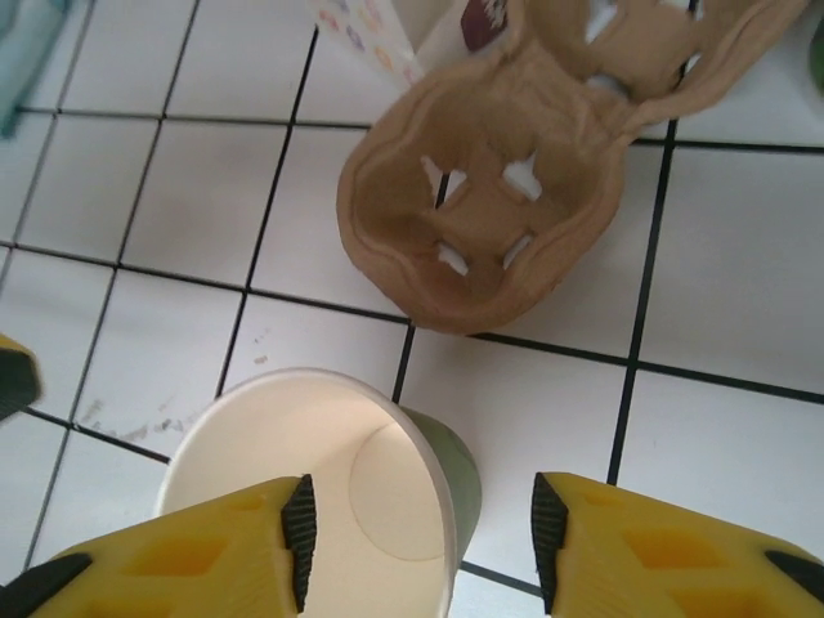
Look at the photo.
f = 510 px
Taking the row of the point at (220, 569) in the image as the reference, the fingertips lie above it.
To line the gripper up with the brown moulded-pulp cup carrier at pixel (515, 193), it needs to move 0.05 meters right.
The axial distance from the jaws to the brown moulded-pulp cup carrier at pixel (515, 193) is 0.17 meters.
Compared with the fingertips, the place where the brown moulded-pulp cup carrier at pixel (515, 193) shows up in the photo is higher.
